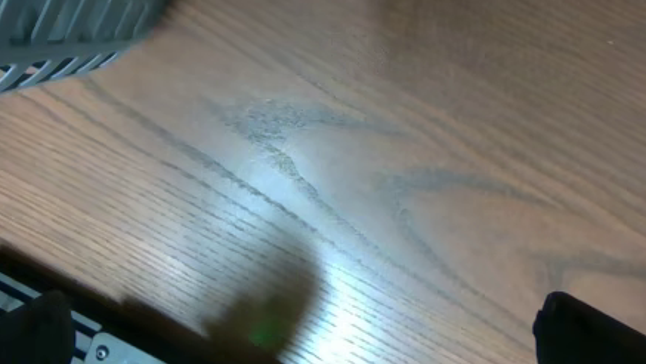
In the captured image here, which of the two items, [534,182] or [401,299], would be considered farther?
[401,299]

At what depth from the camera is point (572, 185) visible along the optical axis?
0.986ft

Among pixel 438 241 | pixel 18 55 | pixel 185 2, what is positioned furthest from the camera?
pixel 438 241

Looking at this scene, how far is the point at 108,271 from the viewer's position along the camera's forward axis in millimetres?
339

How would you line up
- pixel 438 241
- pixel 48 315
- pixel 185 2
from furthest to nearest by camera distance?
pixel 438 241 → pixel 185 2 → pixel 48 315

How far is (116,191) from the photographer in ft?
1.064

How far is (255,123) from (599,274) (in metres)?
0.237

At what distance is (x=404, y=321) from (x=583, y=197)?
13.7 cm

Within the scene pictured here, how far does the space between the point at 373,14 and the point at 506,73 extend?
8.7 cm

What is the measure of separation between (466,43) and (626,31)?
89mm

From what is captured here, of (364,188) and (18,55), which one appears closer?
(18,55)

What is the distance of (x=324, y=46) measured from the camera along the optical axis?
29.2cm

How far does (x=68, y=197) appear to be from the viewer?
0.328 meters

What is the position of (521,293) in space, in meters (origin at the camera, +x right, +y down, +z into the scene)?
(0.127, 0.071, 0.319)

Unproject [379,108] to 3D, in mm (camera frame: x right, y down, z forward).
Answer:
(34, -46, 298)

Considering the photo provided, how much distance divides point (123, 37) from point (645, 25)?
29.7 cm

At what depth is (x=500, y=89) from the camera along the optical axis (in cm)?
29.0

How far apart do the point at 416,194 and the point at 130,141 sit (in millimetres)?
191

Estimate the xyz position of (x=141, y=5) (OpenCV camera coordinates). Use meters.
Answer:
(-0.102, -0.099, 0.257)

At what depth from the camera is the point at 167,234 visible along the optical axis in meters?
0.329

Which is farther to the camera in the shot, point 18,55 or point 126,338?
point 126,338

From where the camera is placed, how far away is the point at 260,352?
0.345 meters

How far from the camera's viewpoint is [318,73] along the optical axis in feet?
0.970
